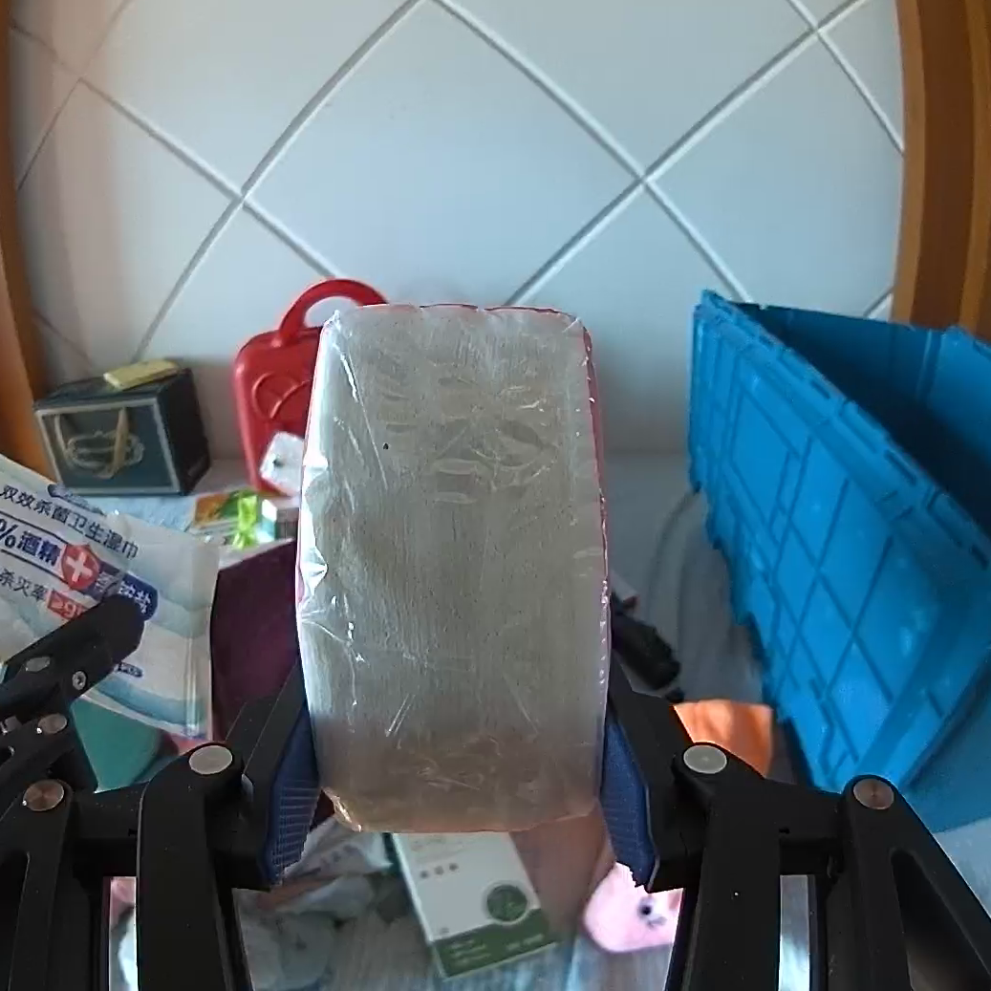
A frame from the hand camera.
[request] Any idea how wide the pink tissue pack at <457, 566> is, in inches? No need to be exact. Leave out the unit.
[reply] 2
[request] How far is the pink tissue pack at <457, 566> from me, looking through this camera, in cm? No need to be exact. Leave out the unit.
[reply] 9
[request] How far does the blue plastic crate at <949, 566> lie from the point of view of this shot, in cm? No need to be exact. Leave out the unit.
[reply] 19
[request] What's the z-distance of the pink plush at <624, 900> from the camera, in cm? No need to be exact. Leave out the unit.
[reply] 29
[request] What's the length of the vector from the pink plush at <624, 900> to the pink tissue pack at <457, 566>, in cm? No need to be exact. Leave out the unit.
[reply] 33
